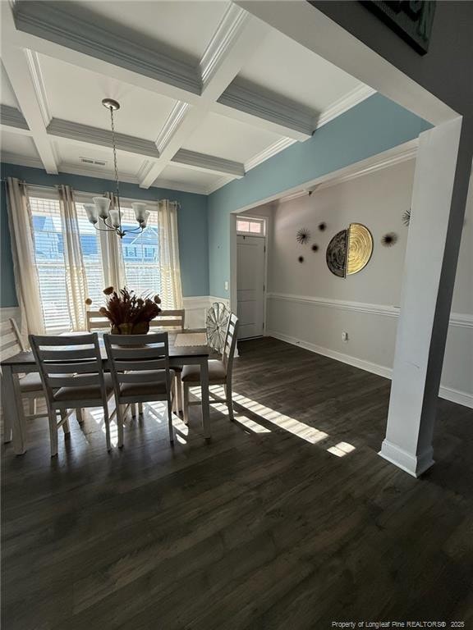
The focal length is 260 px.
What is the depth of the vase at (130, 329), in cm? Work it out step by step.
Endpoints: (111, 329), (149, 327)
Real size: about 33.1 cm
Size in pixels = sqrt((149 - 111)^2 + (329 - 327)^2) = 38 px
Distance = focal length * real size / size in pixels = 260 * 33.1 / 38 = 226.5 cm
